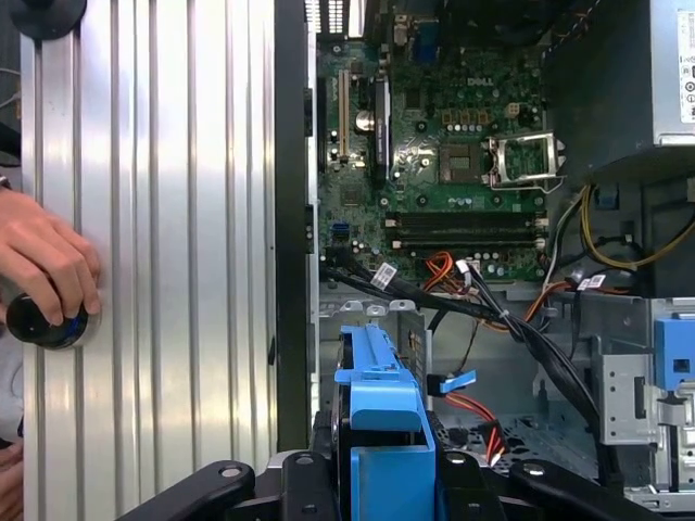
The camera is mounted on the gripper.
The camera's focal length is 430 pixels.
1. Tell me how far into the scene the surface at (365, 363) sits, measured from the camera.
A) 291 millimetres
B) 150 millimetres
B
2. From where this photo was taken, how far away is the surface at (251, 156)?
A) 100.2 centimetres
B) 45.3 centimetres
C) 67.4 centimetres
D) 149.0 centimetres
B
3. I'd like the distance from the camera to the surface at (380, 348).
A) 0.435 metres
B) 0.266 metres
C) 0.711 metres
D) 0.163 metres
D
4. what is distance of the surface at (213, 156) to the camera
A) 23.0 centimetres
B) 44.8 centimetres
B
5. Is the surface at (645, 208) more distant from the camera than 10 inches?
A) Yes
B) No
A
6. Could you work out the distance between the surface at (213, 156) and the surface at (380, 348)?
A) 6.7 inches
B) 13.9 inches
B
